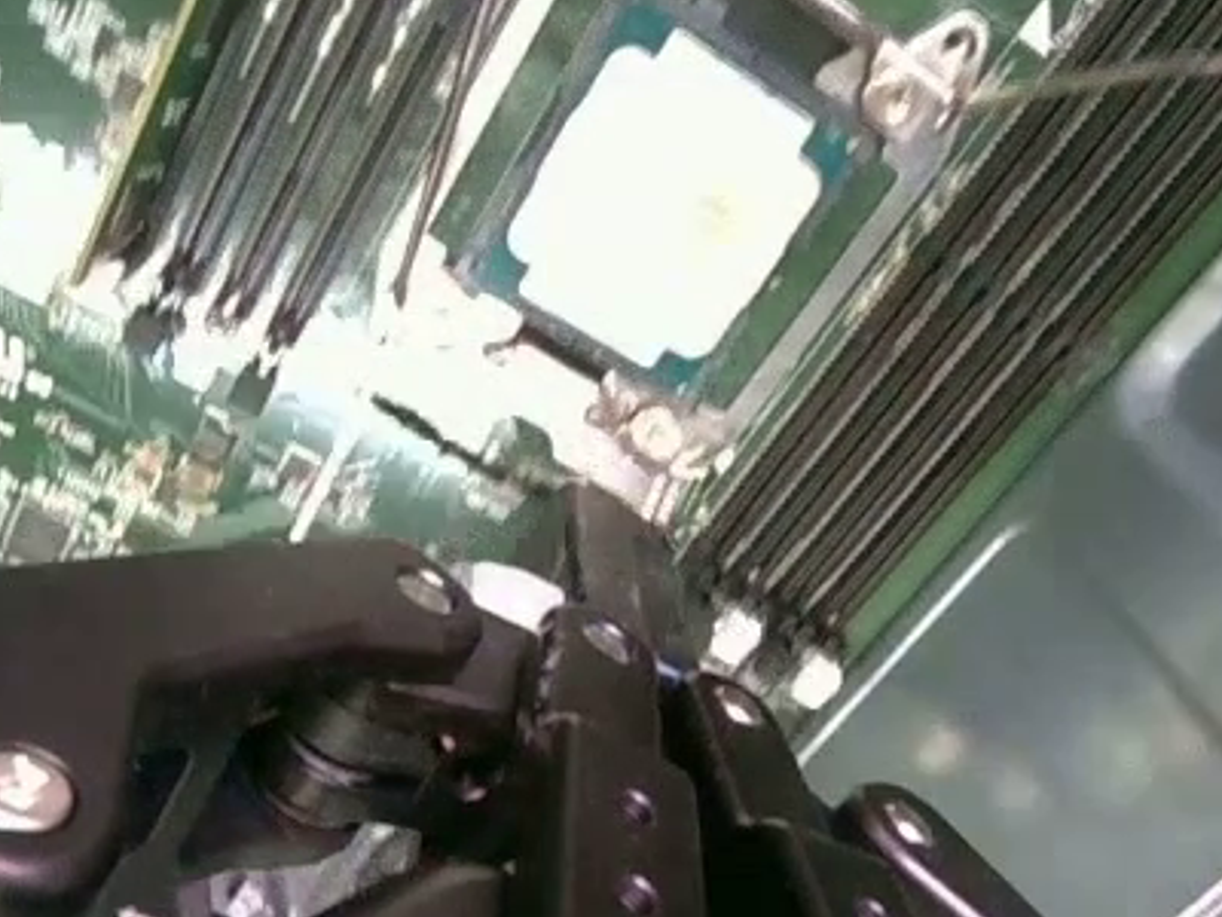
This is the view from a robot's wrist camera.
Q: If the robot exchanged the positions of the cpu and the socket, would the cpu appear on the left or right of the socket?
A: right
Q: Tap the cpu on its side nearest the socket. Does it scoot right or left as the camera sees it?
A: left
